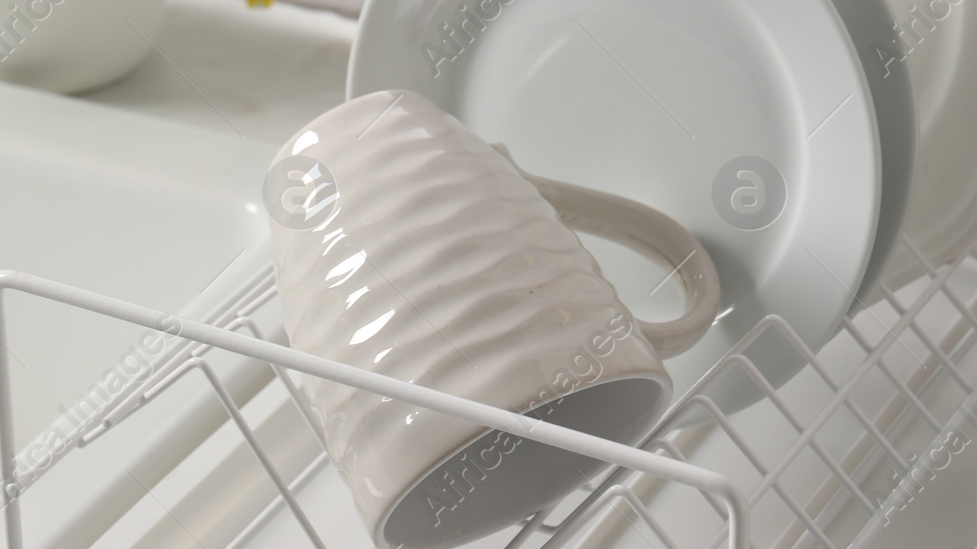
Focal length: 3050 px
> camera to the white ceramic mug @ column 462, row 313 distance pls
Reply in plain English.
The white ceramic mug @ column 462, row 313 is at a depth of 86.6 centimeters.
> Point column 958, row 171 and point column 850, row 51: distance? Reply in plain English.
Measured point to point, point column 958, row 171 and point column 850, row 51 are 10.2 centimeters apart.
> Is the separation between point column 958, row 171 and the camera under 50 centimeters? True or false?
False
